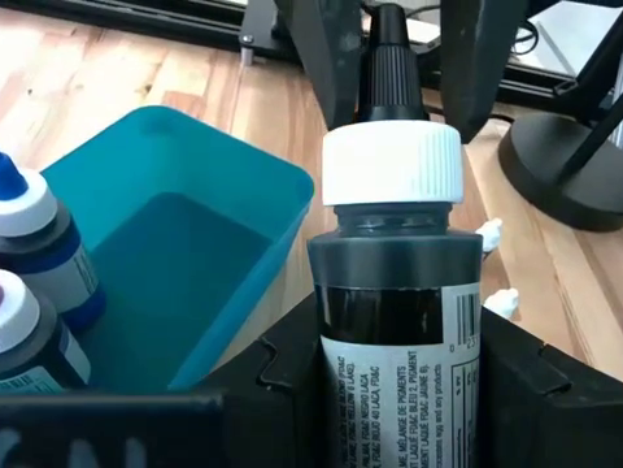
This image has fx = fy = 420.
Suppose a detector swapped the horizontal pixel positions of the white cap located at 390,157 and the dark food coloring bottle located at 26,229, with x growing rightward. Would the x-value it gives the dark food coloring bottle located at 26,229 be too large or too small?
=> too large
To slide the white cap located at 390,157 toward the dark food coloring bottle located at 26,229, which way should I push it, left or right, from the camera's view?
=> left
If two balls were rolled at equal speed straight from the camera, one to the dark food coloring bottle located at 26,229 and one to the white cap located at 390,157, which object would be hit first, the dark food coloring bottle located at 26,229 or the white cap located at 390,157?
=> the white cap
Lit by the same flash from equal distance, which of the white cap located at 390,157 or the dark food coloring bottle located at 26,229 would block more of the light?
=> the dark food coloring bottle
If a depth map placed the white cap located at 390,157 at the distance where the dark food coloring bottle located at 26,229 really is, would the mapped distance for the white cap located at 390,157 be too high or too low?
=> too high
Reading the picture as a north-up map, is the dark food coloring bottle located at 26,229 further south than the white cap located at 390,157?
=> yes
